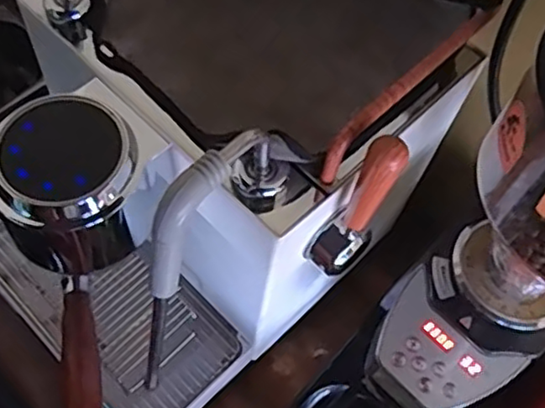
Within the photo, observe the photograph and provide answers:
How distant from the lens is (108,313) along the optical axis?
559mm

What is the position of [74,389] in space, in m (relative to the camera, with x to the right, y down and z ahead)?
(-0.157, 0.146, 0.499)

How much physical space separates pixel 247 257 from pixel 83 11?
265 mm

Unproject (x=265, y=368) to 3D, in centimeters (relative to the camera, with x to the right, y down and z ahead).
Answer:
(-0.8, 17.8, 69.3)

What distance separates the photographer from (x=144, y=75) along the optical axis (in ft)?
1.496

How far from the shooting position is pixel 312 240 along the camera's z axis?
466mm

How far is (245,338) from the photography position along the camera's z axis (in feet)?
2.067

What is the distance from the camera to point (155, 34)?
469 millimetres

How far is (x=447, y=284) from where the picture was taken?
0.489m

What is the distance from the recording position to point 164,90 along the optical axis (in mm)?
453

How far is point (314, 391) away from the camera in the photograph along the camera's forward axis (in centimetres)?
64.9

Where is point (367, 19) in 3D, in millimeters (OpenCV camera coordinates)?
(72, -141, 494)

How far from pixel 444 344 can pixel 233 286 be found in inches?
8.76

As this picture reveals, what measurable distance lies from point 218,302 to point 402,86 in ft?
1.013

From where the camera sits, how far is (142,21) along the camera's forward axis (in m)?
0.472

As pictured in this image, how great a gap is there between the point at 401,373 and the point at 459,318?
0.061m

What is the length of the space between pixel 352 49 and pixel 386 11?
4.3cm
